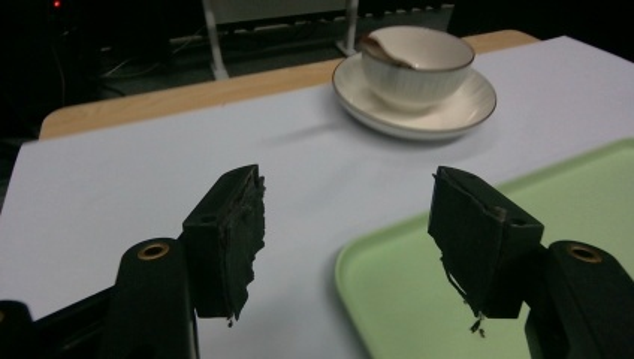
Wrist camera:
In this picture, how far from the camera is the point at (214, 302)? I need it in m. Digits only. 0.076
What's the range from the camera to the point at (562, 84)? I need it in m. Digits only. 0.444
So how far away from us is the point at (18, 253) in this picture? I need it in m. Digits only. 0.234
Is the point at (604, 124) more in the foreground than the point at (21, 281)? Nope.
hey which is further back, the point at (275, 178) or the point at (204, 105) point at (204, 105)
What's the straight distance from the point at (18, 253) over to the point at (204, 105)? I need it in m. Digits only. 0.243
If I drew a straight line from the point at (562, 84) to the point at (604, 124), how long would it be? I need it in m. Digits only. 0.095
